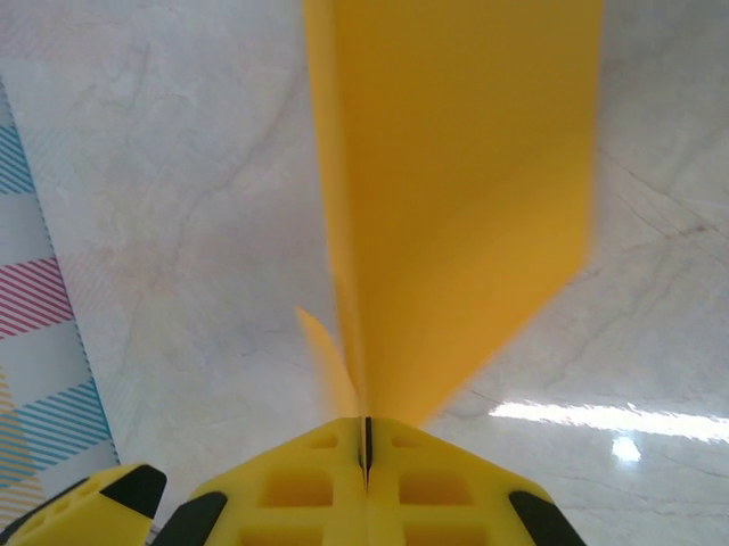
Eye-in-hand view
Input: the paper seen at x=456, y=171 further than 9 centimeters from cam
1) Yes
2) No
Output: 1
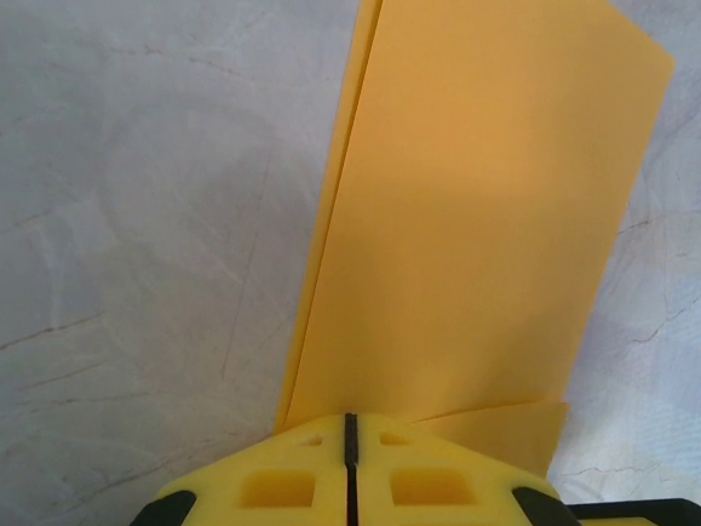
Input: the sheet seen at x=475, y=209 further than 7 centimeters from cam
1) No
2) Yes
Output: 2
